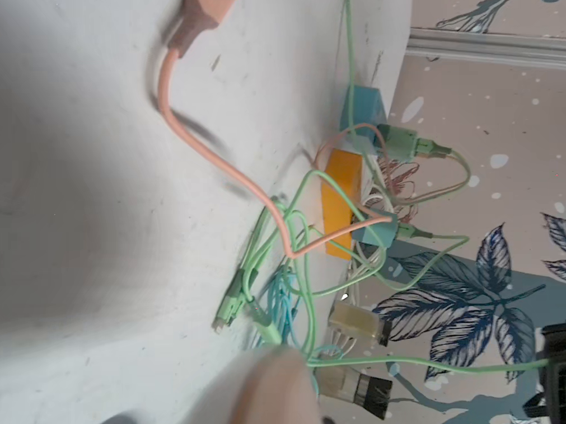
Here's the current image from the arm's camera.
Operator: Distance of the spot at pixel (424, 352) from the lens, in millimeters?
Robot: About 794 mm from the camera.
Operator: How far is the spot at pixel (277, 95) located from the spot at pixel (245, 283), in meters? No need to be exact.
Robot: 0.11 m or so.
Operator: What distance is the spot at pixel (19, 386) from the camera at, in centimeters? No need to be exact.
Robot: 10 cm, roughly.
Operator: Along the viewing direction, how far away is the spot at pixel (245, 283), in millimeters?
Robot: Estimated at 234 mm.
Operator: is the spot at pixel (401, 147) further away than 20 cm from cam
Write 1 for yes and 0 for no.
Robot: 1
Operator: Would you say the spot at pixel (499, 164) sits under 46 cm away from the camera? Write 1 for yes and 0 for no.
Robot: 0
